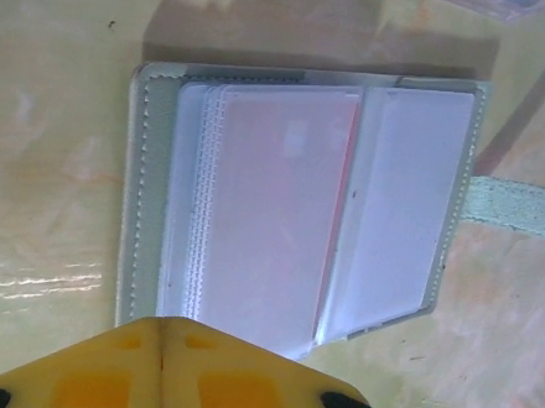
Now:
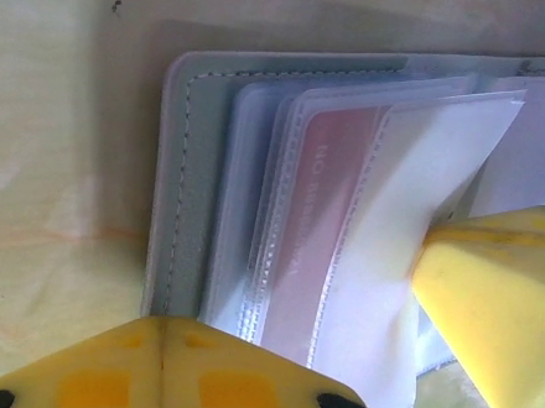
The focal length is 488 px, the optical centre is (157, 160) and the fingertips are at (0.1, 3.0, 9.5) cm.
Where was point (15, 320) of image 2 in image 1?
[38, 238]
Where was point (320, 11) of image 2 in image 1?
[247, 34]
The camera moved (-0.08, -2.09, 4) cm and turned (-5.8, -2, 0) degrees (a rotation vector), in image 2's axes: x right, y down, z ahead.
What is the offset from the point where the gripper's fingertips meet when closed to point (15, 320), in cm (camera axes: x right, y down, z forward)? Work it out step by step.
Same point in image 1: (38, 238)
Lens distortion: small
With the camera's turn undone = (38, 238) rotated by (5.8, 2, 0) degrees = (57, 188)
Parallax in y = 188 − 320 = -132 px
Pixels from centre = 188 − 160 = 28 px
Depth = (focal length × move down − pixels from centre × move ahead) ÷ parallax = (488 × (-2.09) − 28 × 4) ÷ (-132) = (-1019.92 − 112) ÷ (-132) = -1131.92 ÷ (-132) = 8.6 cm
Right of the camera = (x − centre x) × depth ÷ focal length = (15 − 157) × 8.6 ÷ 488 = -2.5 cm
Down from the camera = (y − centre y) × depth ÷ focal length = (320 − 160) × 8.6 ÷ 488 = 2.8 cm
From the fingertips = (right, down, depth) − fingertips = (-2.5, 2.8, 8.6) − (0.1, 3.0, 9.5) = (-2.6, -0.2, -0.9) cm
Between the fingers? maybe
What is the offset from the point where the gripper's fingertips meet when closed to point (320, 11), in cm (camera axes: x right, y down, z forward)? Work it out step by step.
Same point in image 1: (247, 34)
Lens distortion: small
With the camera's turn undone = (247, 34) rotated by (5.8, 2, 0) degrees = (268, -21)
Parallax in x = 268 − 320 = -52 px
Pixels from centre = 268 − 157 = 111 px
Depth = (focal length × move right − pixels from centre × move ahead) ÷ parallax = (488 × (-0.08) − 111 × 4) ÷ (-52) = (-39.04 − 444) ÷ (-52) = -483.04 ÷ (-52) = 9.3 cm
Right of the camera = (x − centre x) × depth ÷ focal length = (320 − 157) × 9.3 ÷ 488 = 3.1 cm
Down from the camera = (y − centre y) × depth ÷ focal length = (11 − 160) × 9.3 ÷ 488 = -2.8 cm
From the fingertips = (right, down, depth) − fingertips = (3.1, -2.8, 9.3) − (0.1, 3.0, 9.5) = (3.0, -5.8, -0.2) cm
Between the fingers? no
